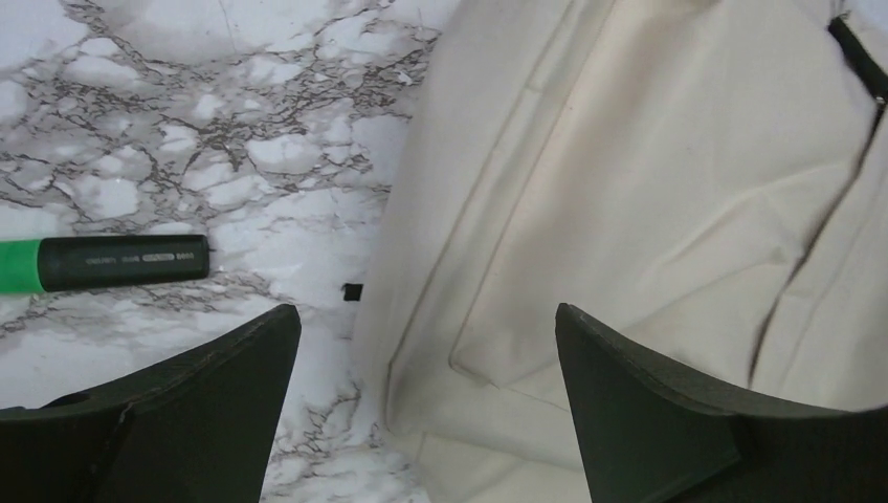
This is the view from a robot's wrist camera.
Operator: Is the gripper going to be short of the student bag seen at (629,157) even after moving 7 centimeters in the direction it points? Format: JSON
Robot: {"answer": true}
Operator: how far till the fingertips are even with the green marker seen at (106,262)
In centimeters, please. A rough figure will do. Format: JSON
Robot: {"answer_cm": 6}
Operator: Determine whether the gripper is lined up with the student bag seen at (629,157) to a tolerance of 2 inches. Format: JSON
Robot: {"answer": false}
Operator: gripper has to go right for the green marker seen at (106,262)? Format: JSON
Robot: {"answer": false}
